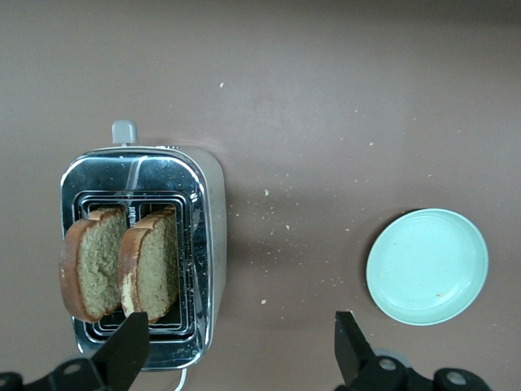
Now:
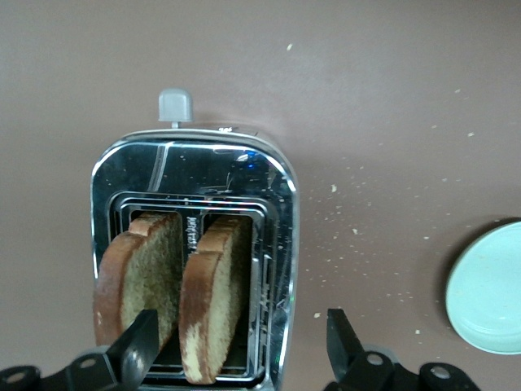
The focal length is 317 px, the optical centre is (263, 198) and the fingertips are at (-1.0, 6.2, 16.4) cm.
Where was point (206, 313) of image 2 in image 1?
[136, 266]
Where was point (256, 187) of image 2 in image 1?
[174, 183]
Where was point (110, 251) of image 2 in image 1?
[71, 228]
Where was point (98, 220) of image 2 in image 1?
[66, 212]
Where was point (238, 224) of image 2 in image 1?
[172, 214]
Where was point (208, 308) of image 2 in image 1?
[137, 263]
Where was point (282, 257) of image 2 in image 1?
[197, 232]
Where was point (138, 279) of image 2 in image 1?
[92, 249]
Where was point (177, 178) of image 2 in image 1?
[120, 179]
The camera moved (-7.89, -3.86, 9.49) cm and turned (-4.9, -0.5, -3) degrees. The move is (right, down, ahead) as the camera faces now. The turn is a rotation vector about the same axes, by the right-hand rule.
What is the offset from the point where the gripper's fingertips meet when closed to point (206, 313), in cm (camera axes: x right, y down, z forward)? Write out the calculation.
Match in image 1: (136, 266)
Lens distortion: small
Corrected for the turn = (136, 266) rotated by (4.9, 0.5, 3) degrees = (138, 231)
Disparity in y = 231 - 313 = -82 px
Pixels from centre = 231 - 198 = 33 px
Depth = (focal length × move down - pixels from centre × move ahead) / disparity = (317 × (-3.86) - 33 × 9.49) / (-82) = (-1223.62 - 313.17) / (-82) = -1536.79 / (-82) = 18.7 cm
Right of the camera = (x - centre x) × depth / focal length = (206 - 263) × 18.7 / 317 = -3.4 cm
Down from the camera = (y - centre y) × depth / focal length = (313 - 198) × 18.7 / 317 = 6.8 cm
From the fingertips = (right, down, depth) - fingertips = (-3.4, 6.8, 18.7) - (-1.0, 6.2, 16.4) = (-2.4, 0.6, 2.3) cm
Between the fingers? no
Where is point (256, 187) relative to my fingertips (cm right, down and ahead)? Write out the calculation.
Match in image 1: (174, 183)
Lens distortion: small
Corrected for the turn = (174, 183) rotated by (4.9, 0.5, 3) degrees = (178, 151)
Disparity in x = 178 - 256 = -78 px
Pixels from centre = 178 - 263 = -85 px
Depth = (focal length × move right - pixels from centre × move ahead) / disparity = (317 × (-7.89) - (-85) × 9.49) / (-78) = (-2501.13 - (-806.65)) / (-78) = -1694.48 / (-78) = 21.7 cm
Right of the camera = (x - centre x) × depth / focal length = (256 - 263) × 21.7 / 317 = -0.5 cm
Down from the camera = (y - centre y) × depth / focal length = (187 - 198) × 21.7 / 317 = -0.8 cm
From the fingertips = (right, down, depth) - fingertips = (-0.5, -0.8, 21.7) - (-1.0, 6.2, 16.4) = (0.5, -7.0, 5.3) cm
Between the fingers? no
